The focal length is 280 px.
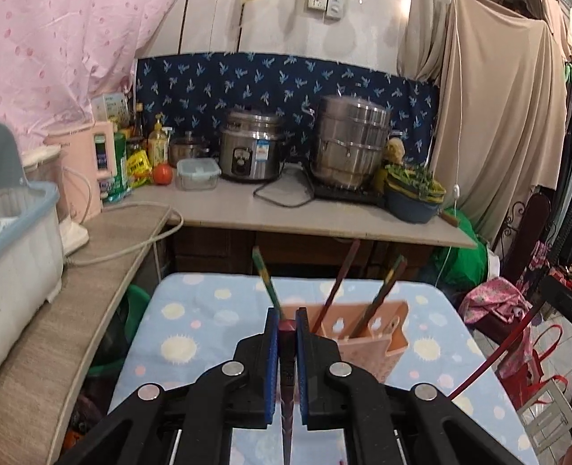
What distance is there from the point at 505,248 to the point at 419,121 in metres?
0.856

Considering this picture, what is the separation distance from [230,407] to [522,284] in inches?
64.79

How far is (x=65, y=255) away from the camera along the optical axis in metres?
0.433

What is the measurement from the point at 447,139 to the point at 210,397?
137.8 cm

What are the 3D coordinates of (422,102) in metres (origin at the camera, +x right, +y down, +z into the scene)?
(0.652, -0.627, 1.096)

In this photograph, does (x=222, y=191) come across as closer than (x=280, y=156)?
Yes

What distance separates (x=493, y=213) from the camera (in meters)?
1.188

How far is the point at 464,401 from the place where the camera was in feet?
1.084

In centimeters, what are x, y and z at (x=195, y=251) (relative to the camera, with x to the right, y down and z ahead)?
(-30.6, 6.2, 89.3)

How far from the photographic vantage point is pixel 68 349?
275 mm

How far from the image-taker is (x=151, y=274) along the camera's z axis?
75.7cm

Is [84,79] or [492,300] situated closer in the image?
[84,79]

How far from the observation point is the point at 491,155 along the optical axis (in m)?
1.093

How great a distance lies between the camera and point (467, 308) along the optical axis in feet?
3.100

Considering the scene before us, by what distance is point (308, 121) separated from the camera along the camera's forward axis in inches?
46.23

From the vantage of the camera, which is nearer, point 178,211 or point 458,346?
point 458,346

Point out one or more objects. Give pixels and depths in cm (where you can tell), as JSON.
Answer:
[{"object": "rice cooker", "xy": [251, 150], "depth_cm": 93.0}, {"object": "back counter", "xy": [322, 217], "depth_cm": 83.1}, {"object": "dark maroon chopstick", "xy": [287, 401]}, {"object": "blue spotted table", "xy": [197, 347], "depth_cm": 40.8}, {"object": "steel steamer pot", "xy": [351, 141], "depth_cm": 86.7}, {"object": "pink perforated utensil holder", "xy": [369, 338]}]

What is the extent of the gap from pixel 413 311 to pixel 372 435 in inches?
22.31
